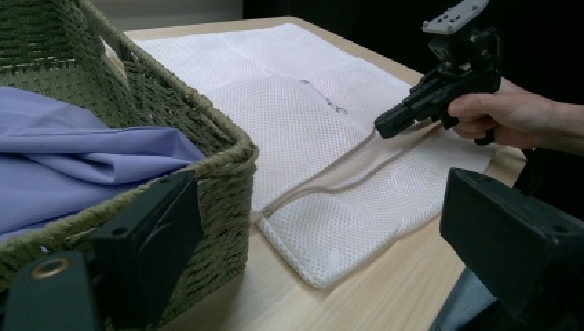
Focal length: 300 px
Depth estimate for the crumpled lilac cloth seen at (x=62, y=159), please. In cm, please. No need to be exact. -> 17
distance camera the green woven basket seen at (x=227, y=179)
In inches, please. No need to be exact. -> 6
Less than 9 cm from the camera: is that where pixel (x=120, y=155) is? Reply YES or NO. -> NO
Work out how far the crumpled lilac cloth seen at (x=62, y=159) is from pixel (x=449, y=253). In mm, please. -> 299
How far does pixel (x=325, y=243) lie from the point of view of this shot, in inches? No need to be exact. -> 9
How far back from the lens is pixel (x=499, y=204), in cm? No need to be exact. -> 7
